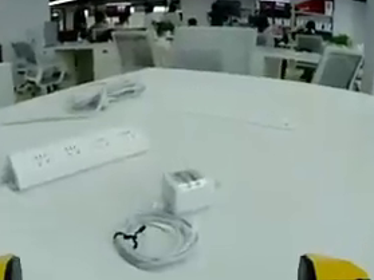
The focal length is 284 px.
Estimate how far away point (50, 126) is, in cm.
56.9
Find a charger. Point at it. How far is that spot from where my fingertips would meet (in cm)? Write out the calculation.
Where the fingertips would meet: pixel (184, 255), depth: about 12.8 cm
Charger: pixel (187, 191), depth: about 28.1 cm
Forward = object depth - fingertip depth = 28.1 - 12.8 = 15.3 cm
Right of the fingertips: about 1.5 cm
Down from the fingertips: about -0.4 cm
Distance = sqrt(forward^2 + right^2 + down^2) = sqrt(15.3^2 + 1.5^2 + (-0.4)^2) = 15.4 cm
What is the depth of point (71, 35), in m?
4.478
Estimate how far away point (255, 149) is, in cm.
44.5
